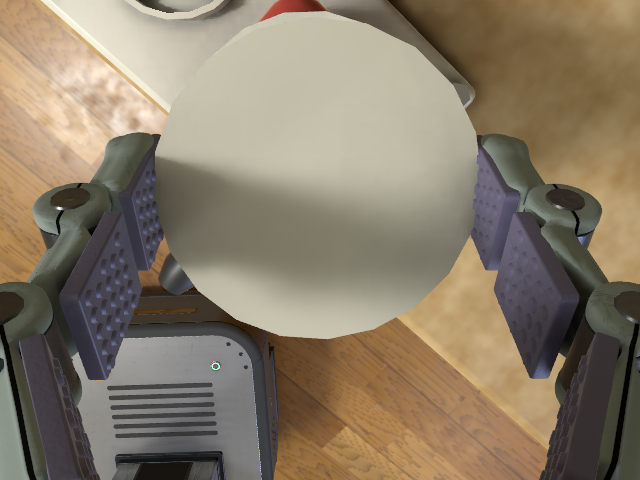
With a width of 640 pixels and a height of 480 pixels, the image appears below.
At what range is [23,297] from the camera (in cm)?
9.3

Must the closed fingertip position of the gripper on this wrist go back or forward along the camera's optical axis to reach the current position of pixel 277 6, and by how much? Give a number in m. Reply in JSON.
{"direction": "forward", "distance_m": 0.071}

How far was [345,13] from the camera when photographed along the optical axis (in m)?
0.287

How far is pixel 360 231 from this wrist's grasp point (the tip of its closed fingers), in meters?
0.014

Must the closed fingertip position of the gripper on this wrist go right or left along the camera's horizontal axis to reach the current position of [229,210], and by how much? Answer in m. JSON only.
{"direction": "left", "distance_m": 0.022}

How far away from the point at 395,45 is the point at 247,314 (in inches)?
2.97

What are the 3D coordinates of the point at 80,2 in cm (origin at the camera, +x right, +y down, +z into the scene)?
(-12.1, -12.0, 28.6)

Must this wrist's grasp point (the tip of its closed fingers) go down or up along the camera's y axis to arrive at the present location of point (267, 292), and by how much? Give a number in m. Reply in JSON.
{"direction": "down", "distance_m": 0.024}

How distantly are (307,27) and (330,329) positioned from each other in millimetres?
75

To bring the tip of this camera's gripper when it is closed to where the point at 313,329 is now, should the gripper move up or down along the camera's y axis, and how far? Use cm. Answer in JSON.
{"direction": "down", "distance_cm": 3.4}

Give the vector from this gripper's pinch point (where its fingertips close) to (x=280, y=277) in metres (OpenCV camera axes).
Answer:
(-0.010, 0.020, 0.005)

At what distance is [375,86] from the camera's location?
0.429 ft

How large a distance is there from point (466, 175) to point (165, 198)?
0.241 feet

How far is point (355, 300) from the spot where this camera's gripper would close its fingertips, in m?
0.029

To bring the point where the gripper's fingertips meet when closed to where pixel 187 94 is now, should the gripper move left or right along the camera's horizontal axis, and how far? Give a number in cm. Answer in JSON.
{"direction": "left", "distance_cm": 3.0}

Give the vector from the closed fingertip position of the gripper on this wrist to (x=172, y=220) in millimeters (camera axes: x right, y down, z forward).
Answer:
(-36, 6, -1)

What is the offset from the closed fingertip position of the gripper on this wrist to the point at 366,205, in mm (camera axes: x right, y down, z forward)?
(12, 2, 0)

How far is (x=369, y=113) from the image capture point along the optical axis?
13.3cm

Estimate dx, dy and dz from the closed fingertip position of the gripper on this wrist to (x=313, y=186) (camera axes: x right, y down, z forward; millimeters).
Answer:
(-1, -2, -2)

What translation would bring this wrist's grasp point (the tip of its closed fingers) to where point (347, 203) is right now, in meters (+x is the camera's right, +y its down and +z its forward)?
(0.007, 0.002, 0.000)
